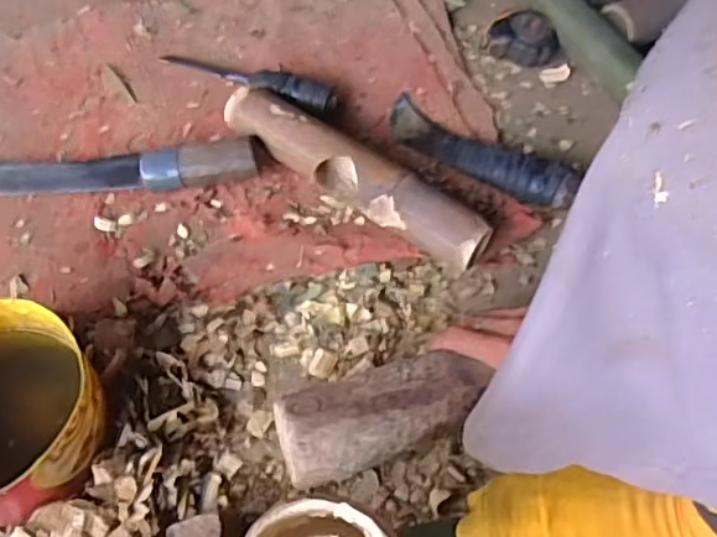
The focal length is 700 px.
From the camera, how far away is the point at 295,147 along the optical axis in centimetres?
64.4

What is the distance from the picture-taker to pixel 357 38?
0.756 meters

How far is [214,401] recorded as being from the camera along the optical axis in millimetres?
578

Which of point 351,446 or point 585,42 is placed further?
point 585,42

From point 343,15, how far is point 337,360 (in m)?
0.396

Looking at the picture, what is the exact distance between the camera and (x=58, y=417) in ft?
1.779

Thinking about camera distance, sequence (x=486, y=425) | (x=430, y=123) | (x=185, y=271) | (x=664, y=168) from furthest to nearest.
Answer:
(x=430, y=123) > (x=185, y=271) > (x=486, y=425) > (x=664, y=168)

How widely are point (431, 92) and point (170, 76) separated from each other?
0.896ft

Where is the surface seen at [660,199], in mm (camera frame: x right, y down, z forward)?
(72, -16, 172)

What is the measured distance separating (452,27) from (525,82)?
0.103 m

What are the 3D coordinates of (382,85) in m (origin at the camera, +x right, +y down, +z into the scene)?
(0.024, -0.189, 0.731)

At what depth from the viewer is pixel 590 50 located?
72.4 cm

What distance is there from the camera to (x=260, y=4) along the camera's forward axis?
0.782 metres

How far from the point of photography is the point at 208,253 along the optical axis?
0.639 meters

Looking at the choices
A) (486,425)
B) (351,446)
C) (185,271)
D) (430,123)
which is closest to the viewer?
(486,425)

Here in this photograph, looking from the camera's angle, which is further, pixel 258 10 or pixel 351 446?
pixel 258 10

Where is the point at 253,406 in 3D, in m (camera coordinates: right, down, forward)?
(-0.088, 0.115, 0.585)

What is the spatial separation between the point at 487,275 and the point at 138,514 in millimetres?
356

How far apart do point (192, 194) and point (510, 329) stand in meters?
0.321

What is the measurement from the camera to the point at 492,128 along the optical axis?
717 millimetres

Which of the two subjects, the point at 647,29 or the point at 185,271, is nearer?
the point at 185,271

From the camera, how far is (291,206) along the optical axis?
66.6 cm

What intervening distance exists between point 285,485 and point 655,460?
305mm
